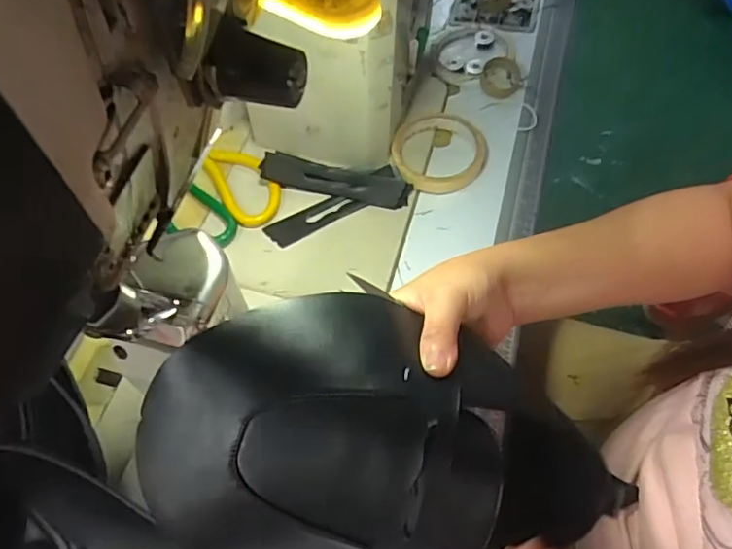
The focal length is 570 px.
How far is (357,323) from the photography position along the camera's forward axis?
0.306 meters

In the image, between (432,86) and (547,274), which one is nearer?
(547,274)

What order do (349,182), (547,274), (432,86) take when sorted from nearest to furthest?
(547,274)
(349,182)
(432,86)

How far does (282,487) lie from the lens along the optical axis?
279 mm

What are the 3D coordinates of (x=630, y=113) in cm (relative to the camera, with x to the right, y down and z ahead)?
(75.5, -46.1, 158.1)

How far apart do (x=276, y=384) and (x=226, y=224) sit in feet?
0.852

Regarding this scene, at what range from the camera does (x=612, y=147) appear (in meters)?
1.472

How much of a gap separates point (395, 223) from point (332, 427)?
0.270m

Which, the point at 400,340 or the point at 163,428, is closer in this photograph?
the point at 163,428

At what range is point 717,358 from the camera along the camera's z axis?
27.9cm

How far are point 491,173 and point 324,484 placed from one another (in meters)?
0.361

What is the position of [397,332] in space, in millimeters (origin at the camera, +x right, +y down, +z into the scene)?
(18, 33, 313)

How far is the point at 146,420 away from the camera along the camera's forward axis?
0.278 meters

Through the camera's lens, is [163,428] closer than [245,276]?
Yes

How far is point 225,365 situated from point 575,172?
4.528 ft

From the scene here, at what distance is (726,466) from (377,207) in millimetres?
349

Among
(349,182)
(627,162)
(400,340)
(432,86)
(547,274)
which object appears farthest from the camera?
(627,162)

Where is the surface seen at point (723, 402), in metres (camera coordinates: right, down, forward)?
(0.179, 0.064, 0.270)

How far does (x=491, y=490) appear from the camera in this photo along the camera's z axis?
274 mm

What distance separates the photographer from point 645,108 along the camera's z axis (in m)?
1.562

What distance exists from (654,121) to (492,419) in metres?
1.444

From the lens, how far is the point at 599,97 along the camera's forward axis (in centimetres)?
162.7

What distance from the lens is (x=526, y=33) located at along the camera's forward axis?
0.637 m
